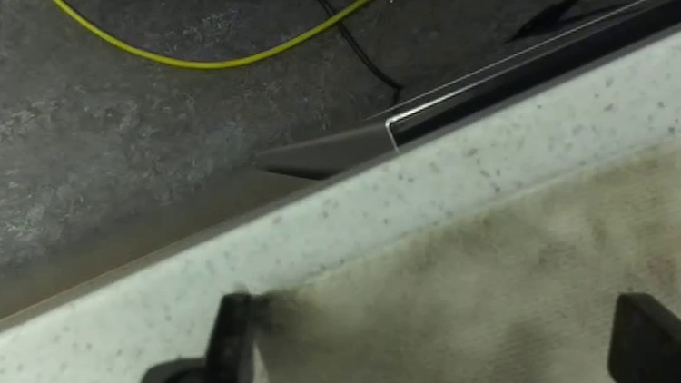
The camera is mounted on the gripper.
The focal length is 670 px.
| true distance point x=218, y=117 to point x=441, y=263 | 35.5in. |
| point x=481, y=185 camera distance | 7.6in. |
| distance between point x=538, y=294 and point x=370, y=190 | 2.4in. |
